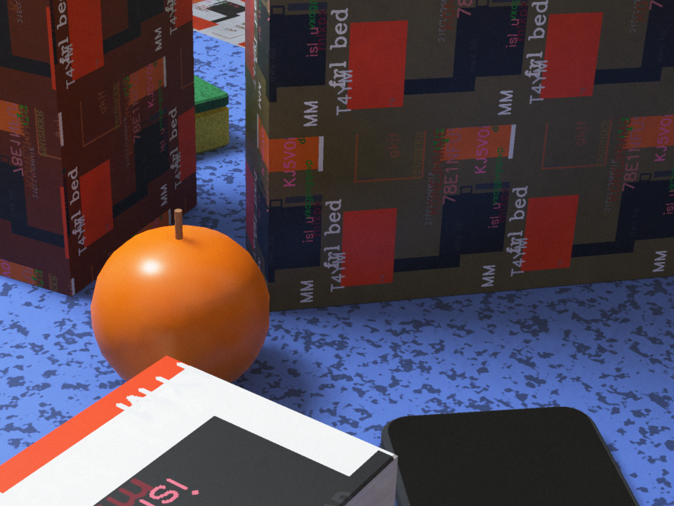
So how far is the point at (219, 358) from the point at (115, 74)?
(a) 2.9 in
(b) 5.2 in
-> b
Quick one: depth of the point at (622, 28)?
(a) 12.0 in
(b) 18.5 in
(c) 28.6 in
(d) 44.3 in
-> b
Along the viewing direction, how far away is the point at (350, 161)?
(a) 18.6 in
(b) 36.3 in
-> a
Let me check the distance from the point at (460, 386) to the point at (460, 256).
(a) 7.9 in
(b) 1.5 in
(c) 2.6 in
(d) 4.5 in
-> c
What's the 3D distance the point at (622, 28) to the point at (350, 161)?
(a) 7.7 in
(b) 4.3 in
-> b
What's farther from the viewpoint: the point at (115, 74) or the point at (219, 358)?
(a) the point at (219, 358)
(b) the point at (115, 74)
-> b
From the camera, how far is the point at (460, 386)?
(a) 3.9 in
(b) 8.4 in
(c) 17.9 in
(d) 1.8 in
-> c
